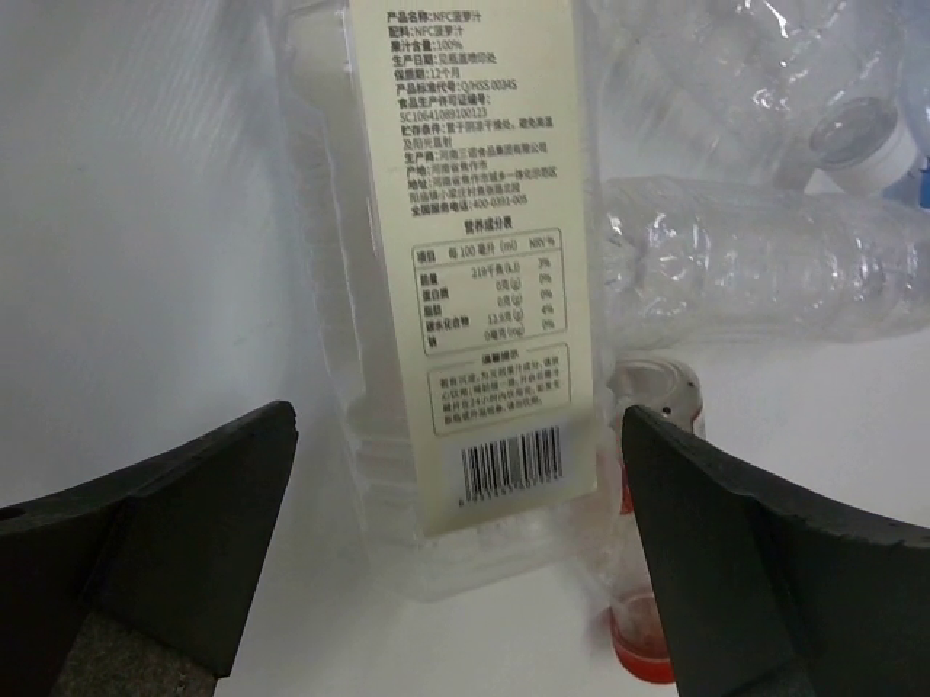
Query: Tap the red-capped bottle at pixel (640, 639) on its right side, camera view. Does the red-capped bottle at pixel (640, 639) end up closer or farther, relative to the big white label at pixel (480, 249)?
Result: closer
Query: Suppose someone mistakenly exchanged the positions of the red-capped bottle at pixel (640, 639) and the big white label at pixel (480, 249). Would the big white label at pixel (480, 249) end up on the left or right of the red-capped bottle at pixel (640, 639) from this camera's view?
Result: right
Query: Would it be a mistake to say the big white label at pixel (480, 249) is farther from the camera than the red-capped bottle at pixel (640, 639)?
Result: yes
